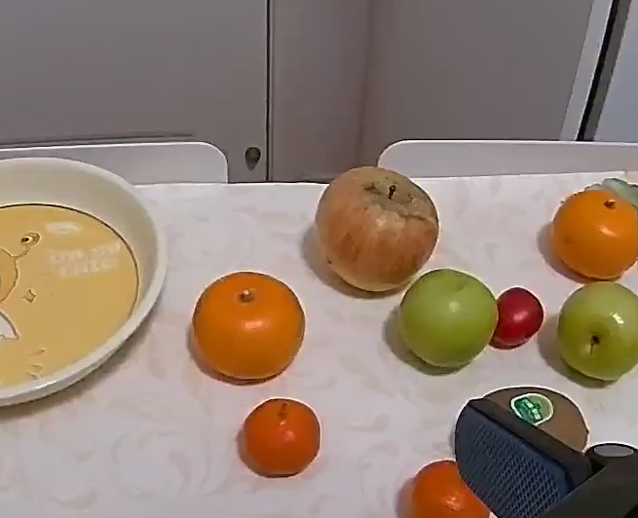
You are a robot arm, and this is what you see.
Q1. I need to know which of the surface at (422, 12) and the surface at (69, 461) is farther from the camera.
A1. surface at (422, 12)

Q2. Please tell me the depth of the surface at (128, 70) as seen from the camera. Answer in feet.
A2. 4.5

Q3. What's the camera's distance to the surface at (69, 78)? Answer in feet.
A3. 4.5

Q4. Tell me how far into the scene the surface at (206, 7) sits, measured from the camera. Answer in feet.
A4. 4.3

Q5. depth from camera for the surface at (107, 8)
Answer in feet.
A5. 4.2

Q6. Tell me the distance from the viewpoint to the surface at (42, 225). Answer in feet.
A6. 1.5

Q7. How far does the surface at (107, 8) sit from the surface at (69, 78)? Answer in feet.
A7. 0.6

